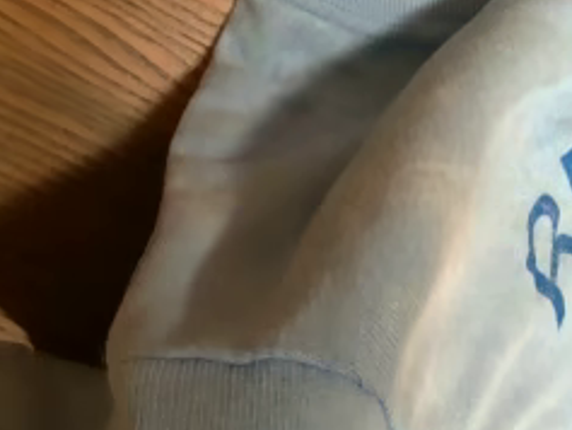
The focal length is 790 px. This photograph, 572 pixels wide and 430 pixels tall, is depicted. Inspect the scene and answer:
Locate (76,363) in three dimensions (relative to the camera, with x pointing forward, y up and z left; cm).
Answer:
(21.7, -4.2, 6.0)

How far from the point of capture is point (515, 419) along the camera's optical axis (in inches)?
9.32

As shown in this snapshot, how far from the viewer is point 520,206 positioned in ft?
0.741

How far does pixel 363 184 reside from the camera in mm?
201

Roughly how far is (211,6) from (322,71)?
3.5 centimetres

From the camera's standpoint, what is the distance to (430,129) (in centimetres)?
20.6

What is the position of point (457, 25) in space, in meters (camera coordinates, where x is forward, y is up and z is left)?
(0.231, 0.053, -0.047)

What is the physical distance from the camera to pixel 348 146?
0.730 ft

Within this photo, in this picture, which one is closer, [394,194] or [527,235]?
[394,194]

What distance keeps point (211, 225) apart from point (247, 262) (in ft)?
0.046

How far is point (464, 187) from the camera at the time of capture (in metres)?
0.208

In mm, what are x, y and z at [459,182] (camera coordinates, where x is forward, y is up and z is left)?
(207, 8, -43)

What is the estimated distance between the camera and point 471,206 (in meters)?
0.212

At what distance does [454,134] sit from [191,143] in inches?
2.68

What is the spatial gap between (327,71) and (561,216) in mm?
77

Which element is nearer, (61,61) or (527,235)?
(61,61)

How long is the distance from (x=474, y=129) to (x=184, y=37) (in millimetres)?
79

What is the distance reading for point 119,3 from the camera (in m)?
0.208

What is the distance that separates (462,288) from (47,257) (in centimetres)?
11.3

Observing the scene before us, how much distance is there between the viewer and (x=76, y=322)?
21.6 centimetres
